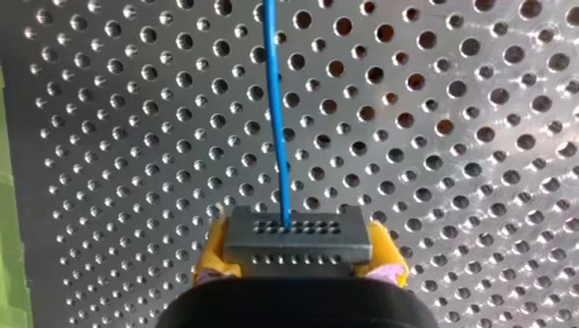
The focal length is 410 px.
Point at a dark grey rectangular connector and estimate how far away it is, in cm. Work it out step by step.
Location: (316, 249)
Edge pixels: (226, 241), (369, 241)
Apparent size = 369 - 226 = 143 px
True size ≈ 4.0 cm
Depth = focal length * true size / apparent size = 410 * 4.0 / 143 = 11.5 cm
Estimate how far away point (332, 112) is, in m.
0.220
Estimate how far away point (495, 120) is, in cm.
20.6
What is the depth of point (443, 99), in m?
0.206
